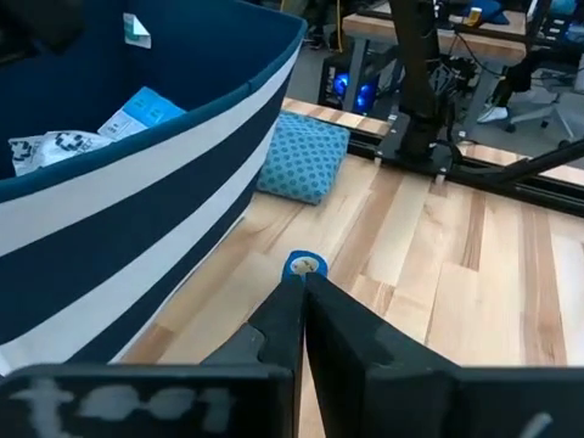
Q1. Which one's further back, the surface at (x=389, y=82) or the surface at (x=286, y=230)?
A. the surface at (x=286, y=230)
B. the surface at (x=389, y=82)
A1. B. the surface at (x=389, y=82)

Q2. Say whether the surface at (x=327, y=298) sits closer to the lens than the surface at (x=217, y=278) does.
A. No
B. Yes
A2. B. Yes

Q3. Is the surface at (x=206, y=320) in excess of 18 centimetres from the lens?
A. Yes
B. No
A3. A. Yes

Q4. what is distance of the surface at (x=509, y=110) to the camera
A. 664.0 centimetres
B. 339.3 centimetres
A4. B. 339.3 centimetres

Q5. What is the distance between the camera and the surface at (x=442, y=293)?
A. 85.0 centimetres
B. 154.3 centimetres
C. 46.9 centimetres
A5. C. 46.9 centimetres

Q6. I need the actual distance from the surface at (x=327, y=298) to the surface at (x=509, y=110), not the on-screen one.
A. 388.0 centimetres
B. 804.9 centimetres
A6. A. 388.0 centimetres

